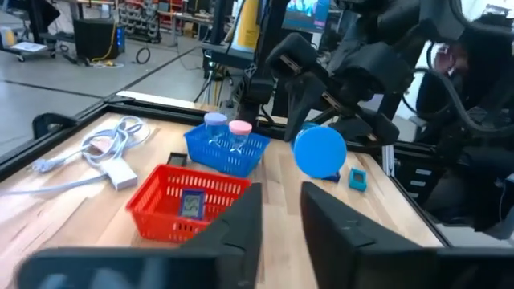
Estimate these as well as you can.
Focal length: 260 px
Input: Moving the center of a region of interest from the white plug block at (116, 168) over to the blue disc, is the horizontal move to the left or right?
Options: left | right
Output: right
Input: If you widened the canvas to add room next to the blue disc on the side away from the white plug block at (116, 168), which edge would you extend, right or left?
Options: right | left
Output: right
Input: With one ping from a sonar on the camera, would it pick up the echo off the white plug block at (116, 168) after the one off the blue disc?
Options: yes | no
Output: yes
Input: Would the blue disc need a longer hook than the white plug block at (116, 168) to pull it in to the camera?
Options: yes | no
Output: no
